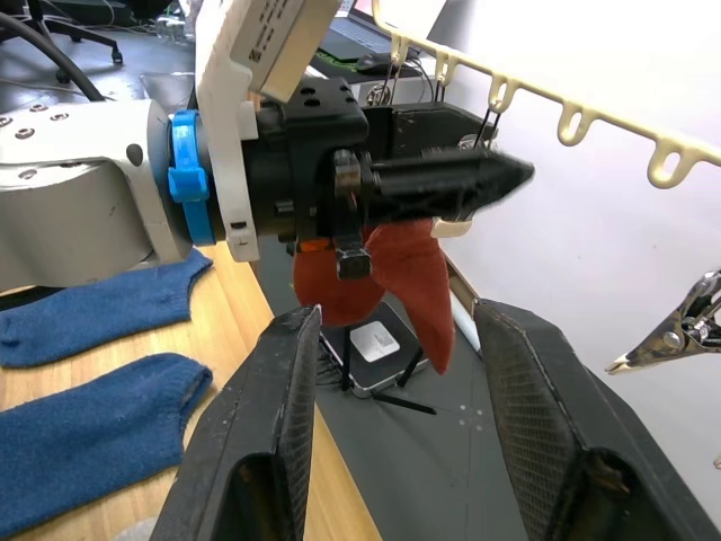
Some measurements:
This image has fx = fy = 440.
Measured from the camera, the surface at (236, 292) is forty-one centimetres away.
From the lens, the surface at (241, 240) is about sixteen centimetres away.
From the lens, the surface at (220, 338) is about thirty-seven centimetres away.
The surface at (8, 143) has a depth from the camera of thirteen centimetres.
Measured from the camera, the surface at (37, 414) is twenty-nine centimetres away.
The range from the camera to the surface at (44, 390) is thirty-one centimetres.
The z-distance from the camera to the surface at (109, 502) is twenty-seven centimetres.
